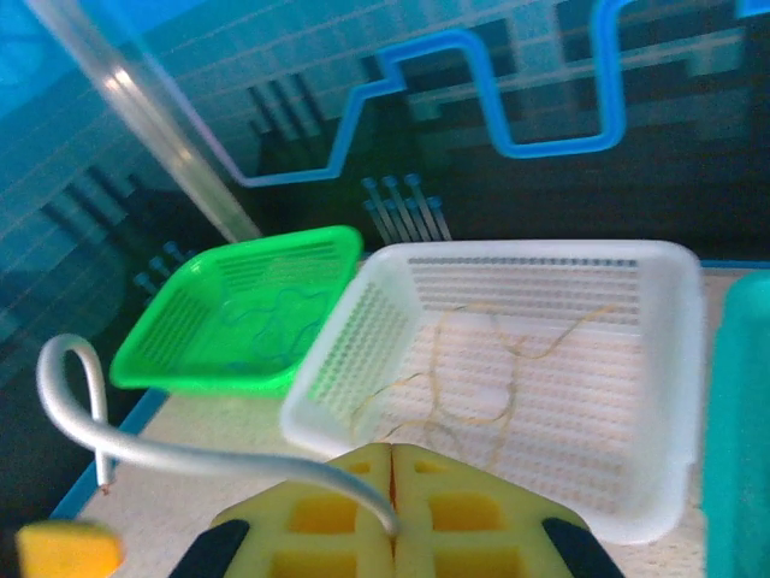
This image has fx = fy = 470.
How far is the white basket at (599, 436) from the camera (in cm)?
44.8
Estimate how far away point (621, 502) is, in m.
0.384
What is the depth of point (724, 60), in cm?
37.7
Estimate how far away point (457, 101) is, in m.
0.511
